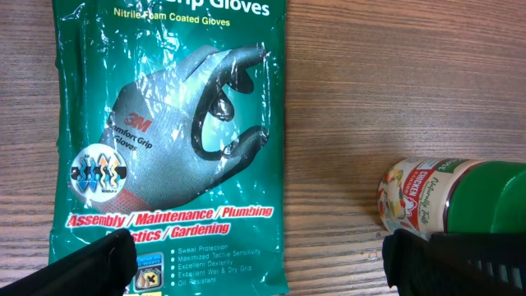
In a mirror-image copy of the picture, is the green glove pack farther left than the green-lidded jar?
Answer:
no
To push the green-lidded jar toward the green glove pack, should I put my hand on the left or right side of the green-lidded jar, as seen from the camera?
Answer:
right
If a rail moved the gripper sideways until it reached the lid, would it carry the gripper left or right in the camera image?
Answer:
right
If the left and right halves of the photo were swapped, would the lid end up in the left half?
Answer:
yes
